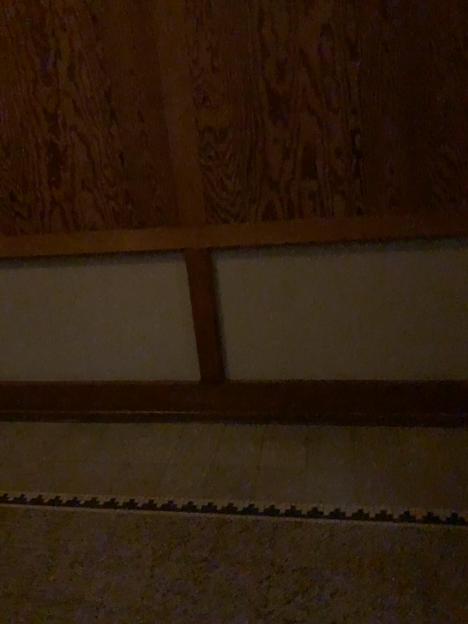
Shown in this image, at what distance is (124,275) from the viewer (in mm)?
2406

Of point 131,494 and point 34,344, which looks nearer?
point 131,494

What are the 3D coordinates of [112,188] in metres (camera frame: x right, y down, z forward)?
(-0.52, -0.50, 2.23)

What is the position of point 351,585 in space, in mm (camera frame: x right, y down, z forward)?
(371, 880, 1633)

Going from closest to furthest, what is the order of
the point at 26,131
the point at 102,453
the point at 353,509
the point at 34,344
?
the point at 353,509, the point at 26,131, the point at 102,453, the point at 34,344

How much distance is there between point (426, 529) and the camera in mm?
1807

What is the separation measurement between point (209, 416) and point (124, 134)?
1357 millimetres

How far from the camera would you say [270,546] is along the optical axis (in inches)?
71.0

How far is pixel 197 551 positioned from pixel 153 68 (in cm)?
180

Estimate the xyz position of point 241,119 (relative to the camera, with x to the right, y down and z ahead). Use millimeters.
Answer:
(33, -730, 2041)

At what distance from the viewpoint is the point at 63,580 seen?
1742 millimetres

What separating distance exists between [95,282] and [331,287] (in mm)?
1095

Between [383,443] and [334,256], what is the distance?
2.80ft

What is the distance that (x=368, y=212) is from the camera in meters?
2.09

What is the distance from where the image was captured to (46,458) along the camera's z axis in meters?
2.39

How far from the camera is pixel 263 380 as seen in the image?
2.47m

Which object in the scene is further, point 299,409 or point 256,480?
point 299,409

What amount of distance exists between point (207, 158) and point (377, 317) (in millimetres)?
995

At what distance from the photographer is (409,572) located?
1.65 metres

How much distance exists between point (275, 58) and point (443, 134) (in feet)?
2.26

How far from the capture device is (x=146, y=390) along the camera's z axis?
2.58m

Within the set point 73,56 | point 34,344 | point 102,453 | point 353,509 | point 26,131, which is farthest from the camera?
point 34,344

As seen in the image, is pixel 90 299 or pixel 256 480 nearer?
pixel 256 480
